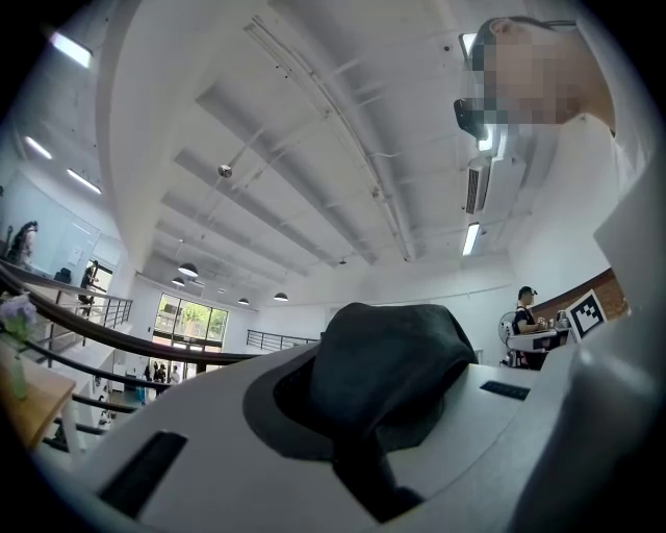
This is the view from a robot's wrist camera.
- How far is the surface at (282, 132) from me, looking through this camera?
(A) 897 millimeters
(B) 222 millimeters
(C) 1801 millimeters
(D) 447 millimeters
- (C) 1801 millimeters
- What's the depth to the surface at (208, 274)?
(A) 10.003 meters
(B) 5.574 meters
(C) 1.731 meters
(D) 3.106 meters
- (B) 5.574 meters
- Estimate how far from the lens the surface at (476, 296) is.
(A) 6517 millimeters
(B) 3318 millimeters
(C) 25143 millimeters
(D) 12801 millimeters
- (B) 3318 millimeters
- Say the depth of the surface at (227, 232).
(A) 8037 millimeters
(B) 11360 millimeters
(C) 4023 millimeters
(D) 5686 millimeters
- (C) 4023 millimeters
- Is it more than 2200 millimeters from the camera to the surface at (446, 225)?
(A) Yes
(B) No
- (A) Yes
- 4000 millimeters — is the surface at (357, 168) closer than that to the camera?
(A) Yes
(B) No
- (A) Yes
